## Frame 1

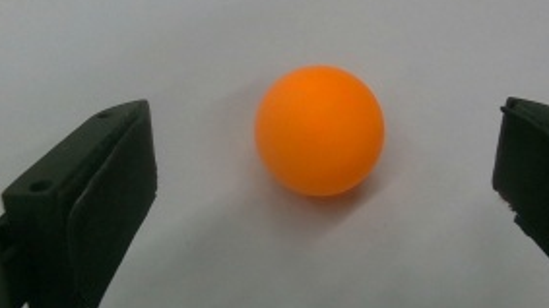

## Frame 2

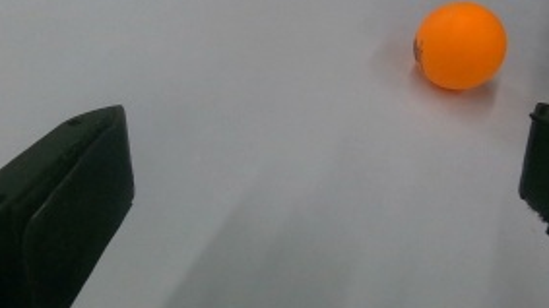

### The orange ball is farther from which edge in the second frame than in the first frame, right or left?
Left

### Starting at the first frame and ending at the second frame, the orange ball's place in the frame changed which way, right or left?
Right

